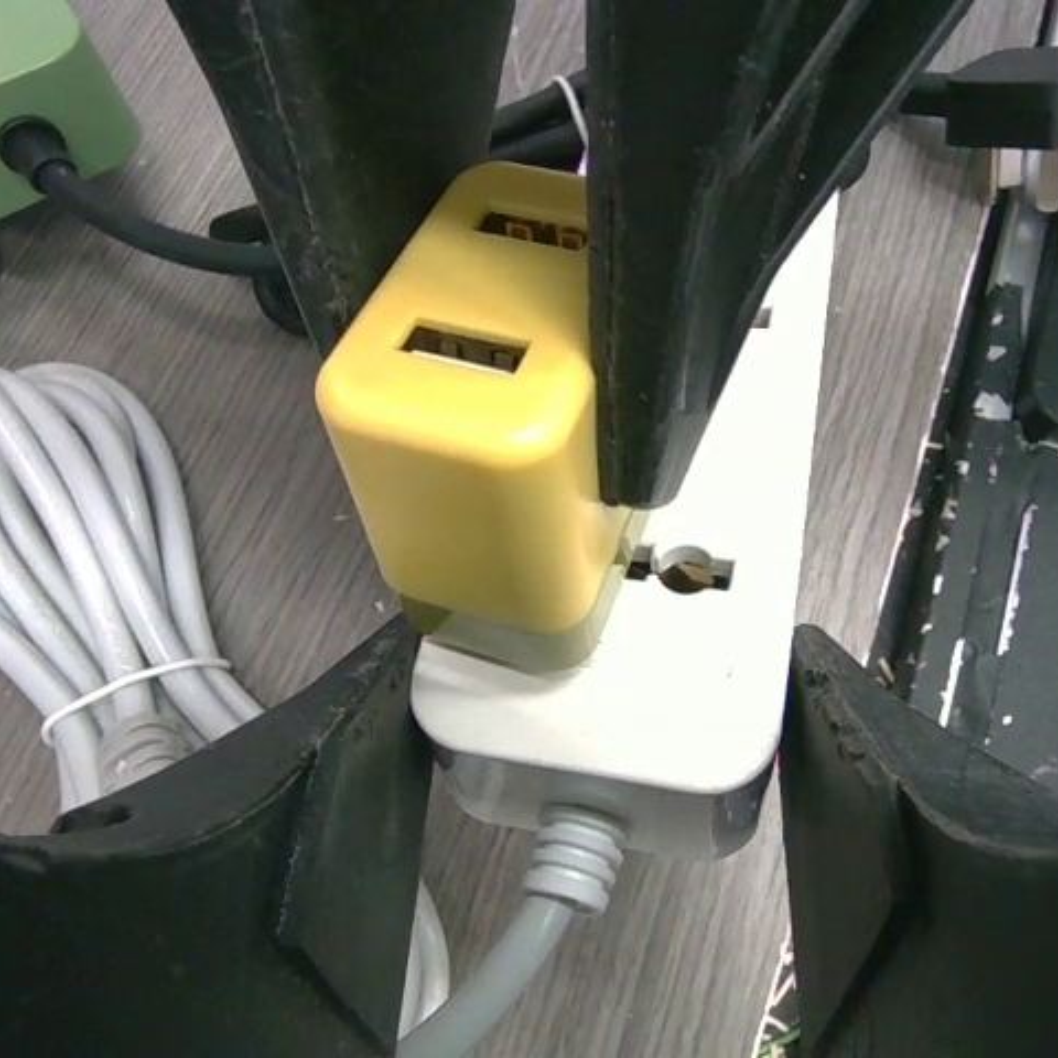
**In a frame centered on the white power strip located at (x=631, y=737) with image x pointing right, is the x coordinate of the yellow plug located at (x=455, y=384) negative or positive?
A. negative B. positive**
A

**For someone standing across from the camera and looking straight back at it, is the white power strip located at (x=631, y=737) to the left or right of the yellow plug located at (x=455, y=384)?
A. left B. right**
A

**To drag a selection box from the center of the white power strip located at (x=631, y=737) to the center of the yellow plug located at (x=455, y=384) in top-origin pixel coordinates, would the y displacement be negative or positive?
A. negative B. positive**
A

